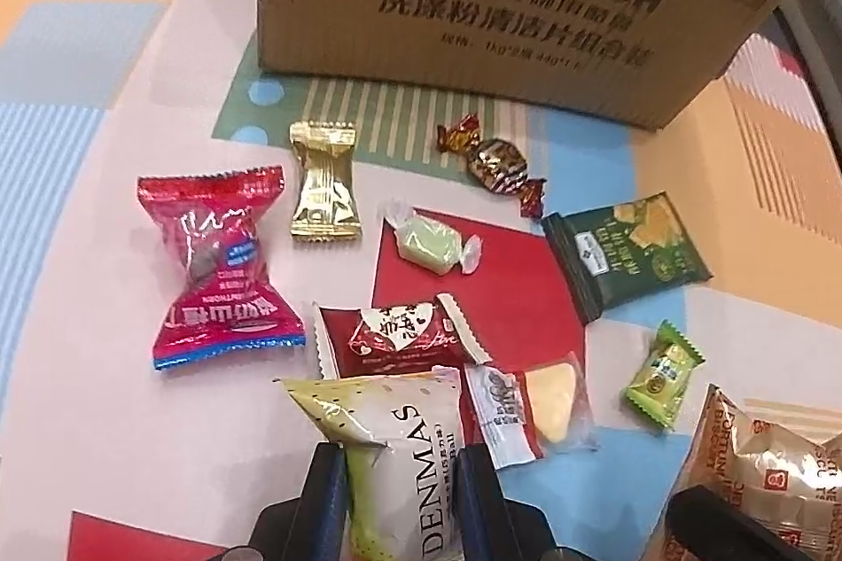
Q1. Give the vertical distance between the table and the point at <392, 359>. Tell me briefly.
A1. It's 1.7 cm up.

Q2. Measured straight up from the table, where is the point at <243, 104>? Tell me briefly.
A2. Its height is 0.0 cm.

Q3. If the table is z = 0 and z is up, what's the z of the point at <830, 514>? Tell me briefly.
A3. It's 11.2 cm up.

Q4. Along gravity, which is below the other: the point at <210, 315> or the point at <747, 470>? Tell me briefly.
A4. The point at <210, 315> is lower.

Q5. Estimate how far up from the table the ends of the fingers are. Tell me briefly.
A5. The drop is 7.4 cm.

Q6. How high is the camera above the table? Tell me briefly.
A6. It's 20.6 cm up.

